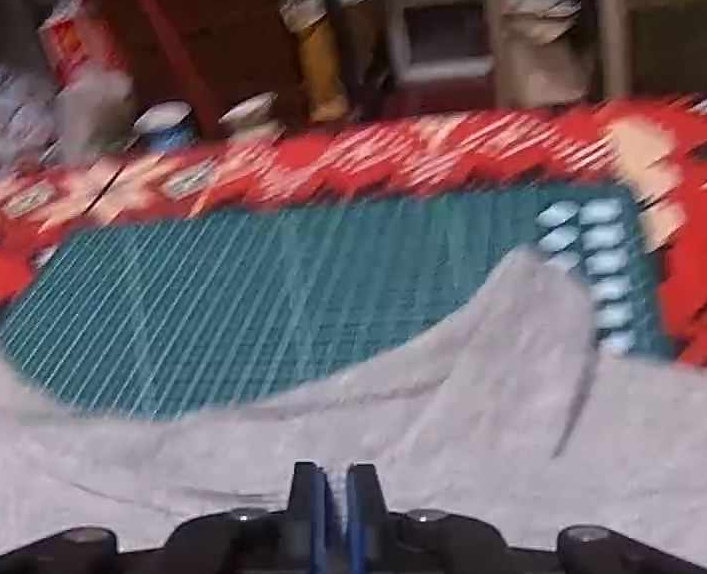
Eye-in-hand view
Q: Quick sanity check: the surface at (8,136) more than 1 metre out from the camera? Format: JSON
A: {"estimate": true}
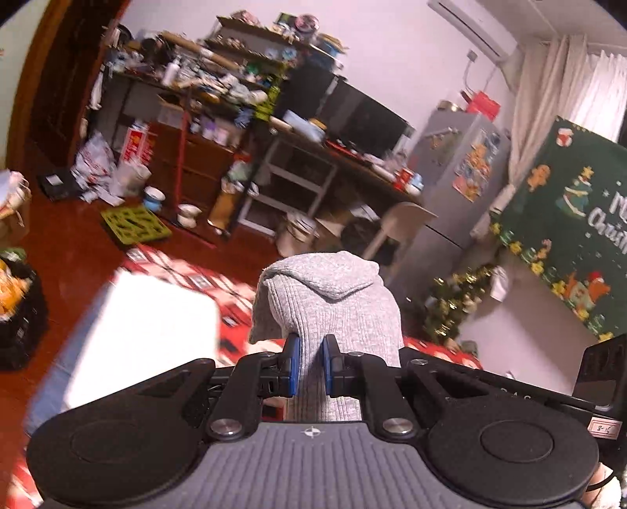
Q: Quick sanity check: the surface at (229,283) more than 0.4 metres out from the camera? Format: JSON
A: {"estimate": true}
